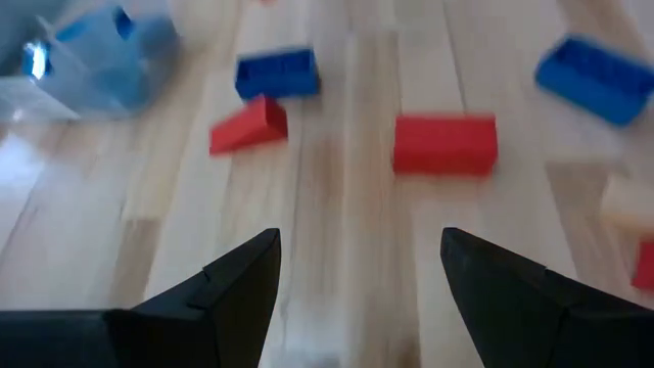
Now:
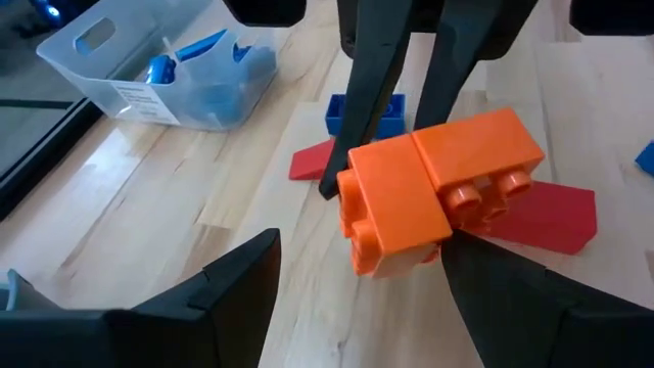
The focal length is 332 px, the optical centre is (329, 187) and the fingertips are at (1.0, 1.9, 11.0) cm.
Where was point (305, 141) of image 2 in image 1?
[219, 112]
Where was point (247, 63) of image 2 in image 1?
[140, 37]
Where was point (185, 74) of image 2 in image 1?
[72, 59]
